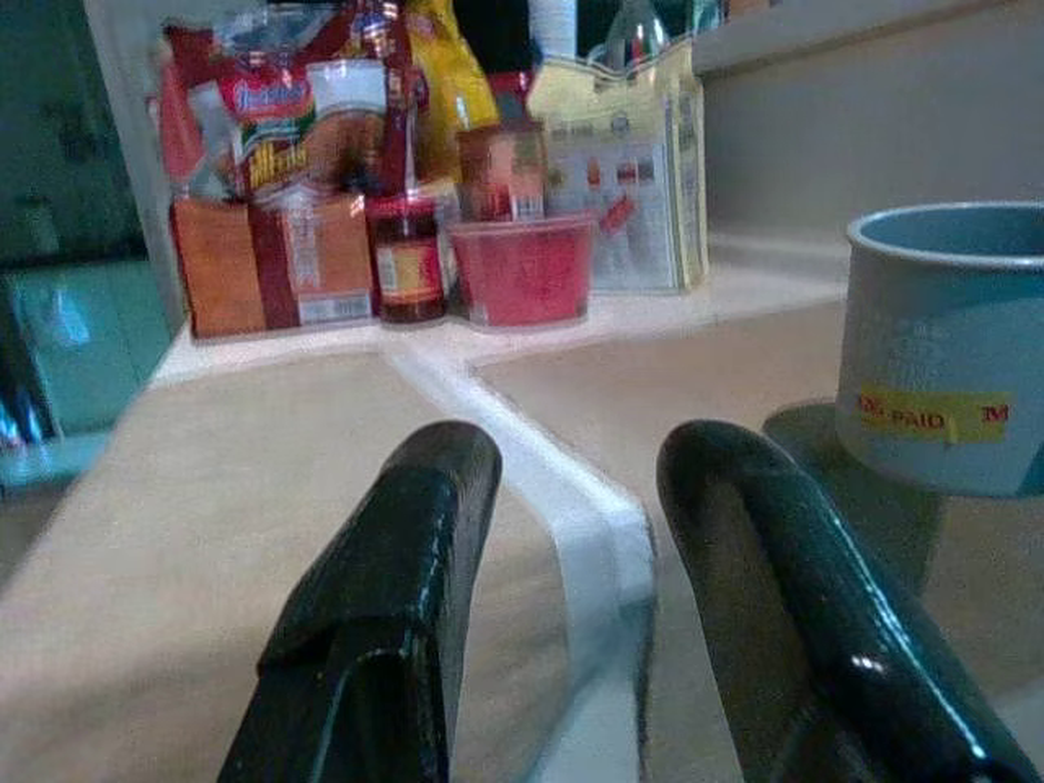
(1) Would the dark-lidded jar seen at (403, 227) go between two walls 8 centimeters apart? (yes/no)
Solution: Yes
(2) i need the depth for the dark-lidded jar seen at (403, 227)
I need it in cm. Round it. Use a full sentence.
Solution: The camera is separated from the dark-lidded jar seen at (403, 227) by 57 centimeters.
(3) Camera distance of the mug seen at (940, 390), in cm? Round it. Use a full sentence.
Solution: From where the picture was taken, the mug seen at (940, 390) is about 22 centimeters away.
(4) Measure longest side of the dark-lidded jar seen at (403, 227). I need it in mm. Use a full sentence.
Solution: In the real world, the longest dimension of the dark-lidded jar seen at (403, 227) is about 107 millimeters.
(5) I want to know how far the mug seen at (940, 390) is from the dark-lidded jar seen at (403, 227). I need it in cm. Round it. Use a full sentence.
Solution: The distance of the mug seen at (940, 390) from the dark-lidded jar seen at (403, 227) is about 45 centimeters.
